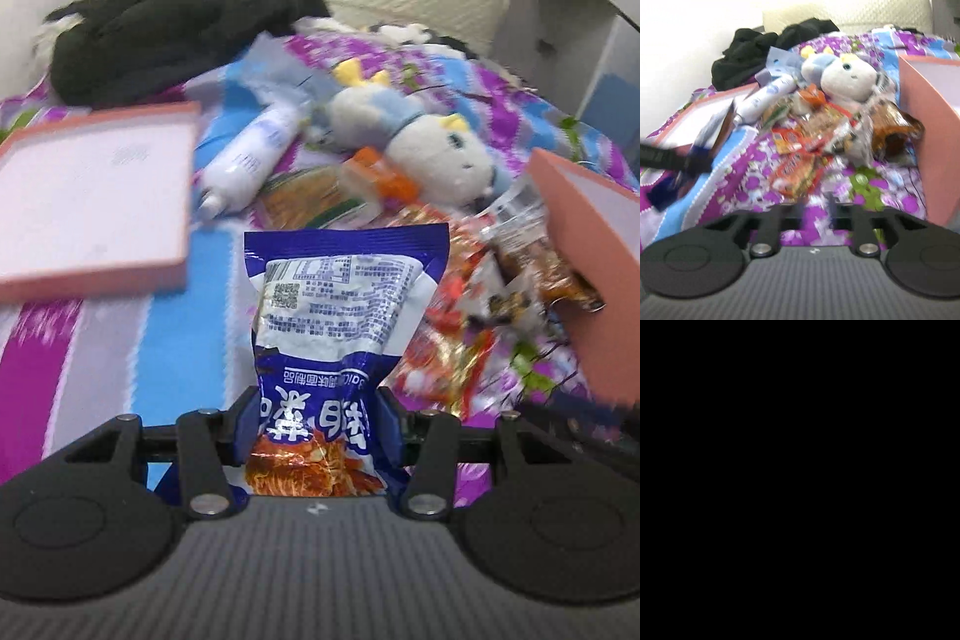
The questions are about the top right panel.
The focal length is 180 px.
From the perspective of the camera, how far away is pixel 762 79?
2.103 feet

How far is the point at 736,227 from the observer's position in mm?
72

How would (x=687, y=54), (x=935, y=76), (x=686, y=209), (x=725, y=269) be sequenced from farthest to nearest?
(x=687, y=54), (x=935, y=76), (x=686, y=209), (x=725, y=269)

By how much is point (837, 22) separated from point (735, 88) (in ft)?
4.943

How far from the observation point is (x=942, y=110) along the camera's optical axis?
0.126m

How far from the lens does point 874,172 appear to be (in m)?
0.229

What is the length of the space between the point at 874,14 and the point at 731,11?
1.689m

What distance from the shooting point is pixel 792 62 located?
21.58 inches

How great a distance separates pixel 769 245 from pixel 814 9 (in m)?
2.082

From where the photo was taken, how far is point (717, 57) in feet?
5.311

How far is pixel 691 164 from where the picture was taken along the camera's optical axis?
15.1 cm

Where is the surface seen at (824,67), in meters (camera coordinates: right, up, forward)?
(0.057, 0.229, 0.406)

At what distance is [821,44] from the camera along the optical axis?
582 mm

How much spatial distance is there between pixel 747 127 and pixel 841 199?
30.1 centimetres

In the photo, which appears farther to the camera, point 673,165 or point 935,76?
point 935,76

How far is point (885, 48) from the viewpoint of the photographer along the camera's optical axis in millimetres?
534

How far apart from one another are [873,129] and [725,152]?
11.55 inches

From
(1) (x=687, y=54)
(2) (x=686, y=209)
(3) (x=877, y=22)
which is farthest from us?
(3) (x=877, y=22)

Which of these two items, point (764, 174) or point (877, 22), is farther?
point (877, 22)

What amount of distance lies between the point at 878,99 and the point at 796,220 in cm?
24.6

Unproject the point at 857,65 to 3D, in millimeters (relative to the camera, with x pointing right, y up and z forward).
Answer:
(123, 206, 347)

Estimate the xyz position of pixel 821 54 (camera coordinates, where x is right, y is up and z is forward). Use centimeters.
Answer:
(5.3, 28.5, 43.6)
